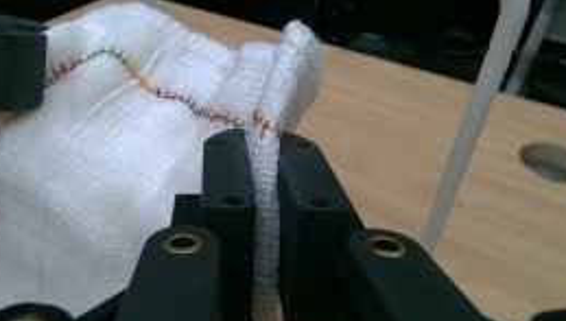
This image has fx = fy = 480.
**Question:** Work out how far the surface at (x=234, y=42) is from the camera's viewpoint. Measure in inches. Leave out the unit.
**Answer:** 21.0

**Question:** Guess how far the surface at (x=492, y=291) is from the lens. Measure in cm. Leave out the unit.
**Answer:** 29.1

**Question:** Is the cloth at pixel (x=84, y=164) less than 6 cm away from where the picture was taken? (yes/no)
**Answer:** no

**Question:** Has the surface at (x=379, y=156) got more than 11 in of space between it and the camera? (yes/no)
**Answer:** yes

